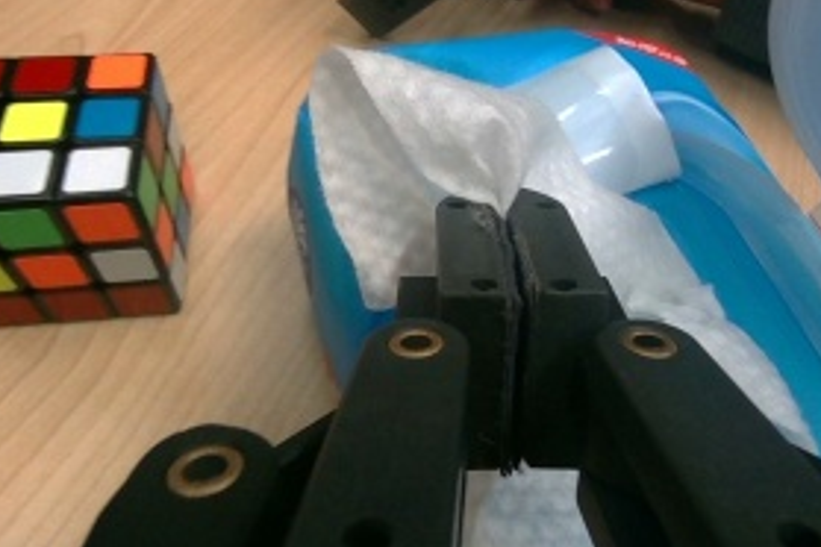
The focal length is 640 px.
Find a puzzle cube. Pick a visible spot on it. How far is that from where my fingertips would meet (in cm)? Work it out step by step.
Where the fingertips would meet: pixel (490, 263), depth ≈ 11.4 cm
Puzzle cube: pixel (39, 210), depth ≈ 15.3 cm
Ahead = object depth - fingertip depth = 15.3 - 11.4 = 3.9 cm
Right of the fingertips ≈ -10.5 cm
Down from the fingertips ≈ -1.0 cm
Straight-line distance = sqrt(ahead^2 + right^2 + down^2) = sqrt(3.9^2 + (-10.5)^2 + (-1.0)^2) = 11.2 cm
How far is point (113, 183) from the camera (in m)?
0.155
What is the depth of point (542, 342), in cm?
7.9
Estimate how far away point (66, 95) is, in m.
0.173
